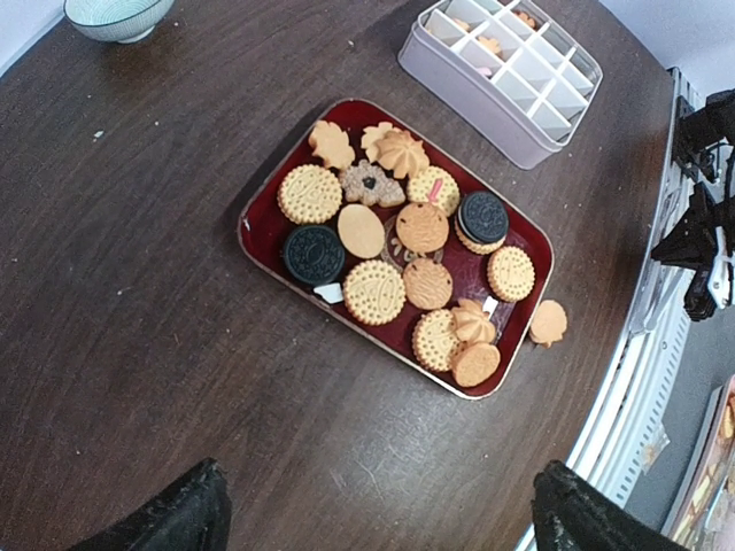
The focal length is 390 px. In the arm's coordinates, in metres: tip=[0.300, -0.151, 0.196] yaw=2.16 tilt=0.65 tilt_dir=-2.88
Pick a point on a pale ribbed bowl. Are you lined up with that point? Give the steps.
Pale ribbed bowl: at (126, 22)
Going straight down, the gripper lands at: (317, 405)
Gap right in the image ≈ -0.186 m
Gap up in the image ≈ 0.287 m
Image right, in the arm's axes = (cos(yaw), sin(yaw)) = (cos(2.16), sin(2.16)) = (-0.556, 0.831)
Image up, in the arm's axes = (-sin(yaw), cos(yaw)) = (-0.831, -0.556)
Move = gap right × image right + gap up × image up = -0.186 × (-0.556, 0.831) + 0.287 × (-0.831, -0.556) = (-0.135, -0.314) m
Goal = tip + move = (0.300, -0.151) + (-0.135, -0.314) = (0.165, -0.465) m
Distance to move = √((-0.135)² + (-0.314)²) = 0.342 m
Lined up (within 0.02 m)? 0.342 ≥ 0.02, so no
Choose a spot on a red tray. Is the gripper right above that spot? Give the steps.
Red tray: at (264, 229)
Going straight down, the gripper lands at: (317, 405)
Gap right in the image ≈ -0.045 m
Gap up in the image ≈ 0.129 m
Image right, in the arm's axes = (cos(yaw), sin(yaw)) = (cos(2.16), sin(2.16)) = (-0.556, 0.831)
Image up, in the arm's axes = (-sin(yaw), cos(yaw)) = (-0.831, -0.556)
Move = gap right × image right + gap up × image up = -0.045 × (-0.556, 0.831) + 0.129 × (-0.831, -0.556) = (-0.082, -0.109) m
Goal = tip + move = (0.300, -0.151) + (-0.082, -0.109) = (0.218, -0.260) m
Distance to move = √((-0.082)² + (-0.109)²) = 0.136 m
Lined up (within 0.02 m)? 0.136 ≥ 0.02, so no
